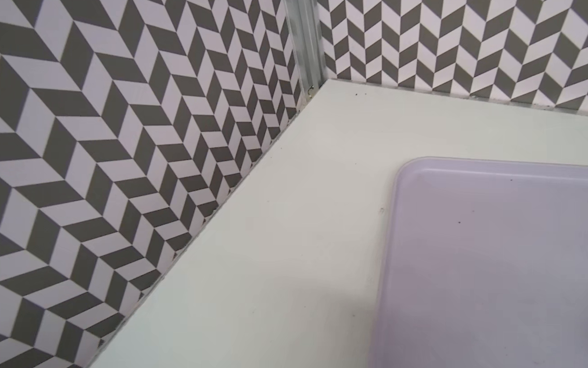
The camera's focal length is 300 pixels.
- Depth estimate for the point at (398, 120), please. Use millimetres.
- Close to 384 mm.
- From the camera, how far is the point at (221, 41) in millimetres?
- Close to 381 mm.
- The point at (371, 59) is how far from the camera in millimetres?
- Its depth is about 468 mm.
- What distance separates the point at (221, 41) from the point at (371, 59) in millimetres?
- Around 223 mm, point to point.
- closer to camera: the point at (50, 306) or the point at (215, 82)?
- Should be the point at (50, 306).
